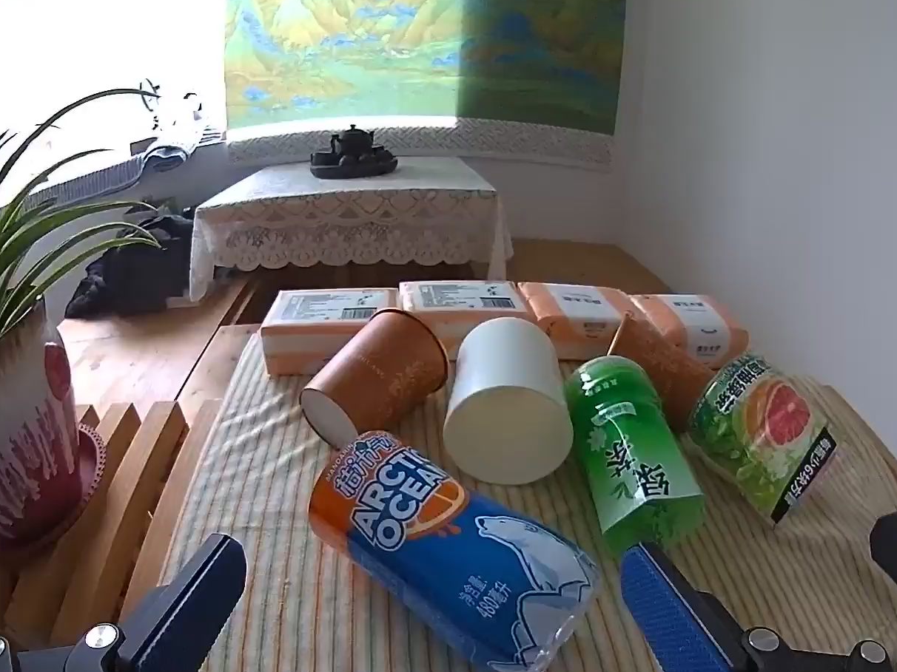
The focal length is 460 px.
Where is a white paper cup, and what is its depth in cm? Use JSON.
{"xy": [507, 426], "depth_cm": 25.6}
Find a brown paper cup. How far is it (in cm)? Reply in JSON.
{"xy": [392, 363], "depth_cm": 28.8}
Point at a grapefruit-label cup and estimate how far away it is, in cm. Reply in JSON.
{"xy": [754, 423], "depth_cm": 23.6}
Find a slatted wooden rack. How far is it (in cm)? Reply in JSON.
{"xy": [88, 579], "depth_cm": 22.2}
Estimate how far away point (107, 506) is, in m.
0.274
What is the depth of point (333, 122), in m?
1.385
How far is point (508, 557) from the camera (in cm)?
16.4
